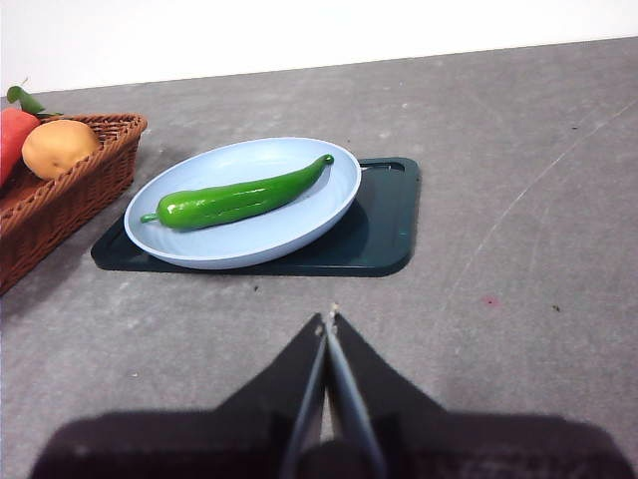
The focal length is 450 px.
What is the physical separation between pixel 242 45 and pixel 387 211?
0.498 m

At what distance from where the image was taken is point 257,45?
0.727 meters

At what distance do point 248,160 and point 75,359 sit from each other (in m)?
0.237

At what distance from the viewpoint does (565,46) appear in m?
0.624

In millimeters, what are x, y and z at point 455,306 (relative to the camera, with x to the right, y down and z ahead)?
(80, 43, 282)

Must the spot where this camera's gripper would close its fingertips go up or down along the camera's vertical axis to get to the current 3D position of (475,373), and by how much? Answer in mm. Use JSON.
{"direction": "down", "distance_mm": 43}

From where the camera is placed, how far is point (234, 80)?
74.4cm

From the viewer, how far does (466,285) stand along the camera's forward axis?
0.295 metres

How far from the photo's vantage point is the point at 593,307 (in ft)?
0.869

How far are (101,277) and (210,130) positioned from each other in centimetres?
28.1

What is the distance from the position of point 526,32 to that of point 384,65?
0.203 m

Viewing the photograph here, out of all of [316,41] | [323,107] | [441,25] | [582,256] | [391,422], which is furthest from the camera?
[316,41]

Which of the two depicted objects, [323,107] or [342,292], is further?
[323,107]

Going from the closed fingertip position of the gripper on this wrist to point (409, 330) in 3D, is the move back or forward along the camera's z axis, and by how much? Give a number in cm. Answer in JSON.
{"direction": "forward", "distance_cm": 15.0}

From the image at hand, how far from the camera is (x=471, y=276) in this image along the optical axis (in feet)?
0.988

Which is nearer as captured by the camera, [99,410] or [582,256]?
[99,410]

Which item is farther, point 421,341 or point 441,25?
point 441,25

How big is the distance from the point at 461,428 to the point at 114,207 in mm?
465

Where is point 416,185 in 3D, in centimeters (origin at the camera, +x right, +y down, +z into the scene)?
(7.8, -4.6, 39.3)

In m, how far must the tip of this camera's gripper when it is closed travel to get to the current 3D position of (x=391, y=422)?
0.061

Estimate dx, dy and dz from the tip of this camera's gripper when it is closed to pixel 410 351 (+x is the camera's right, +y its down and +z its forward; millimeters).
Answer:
(47, 36, 138)

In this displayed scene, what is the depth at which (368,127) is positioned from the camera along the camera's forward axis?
517 mm

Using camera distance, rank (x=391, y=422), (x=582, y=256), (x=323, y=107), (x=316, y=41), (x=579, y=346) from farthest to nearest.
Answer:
(x=316, y=41)
(x=323, y=107)
(x=582, y=256)
(x=579, y=346)
(x=391, y=422)

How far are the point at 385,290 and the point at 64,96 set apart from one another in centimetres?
78.8

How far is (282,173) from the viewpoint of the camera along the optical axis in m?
0.432

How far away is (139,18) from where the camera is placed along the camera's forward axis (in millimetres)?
736

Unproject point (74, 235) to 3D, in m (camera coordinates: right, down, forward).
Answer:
(-0.236, -0.003, 0.423)
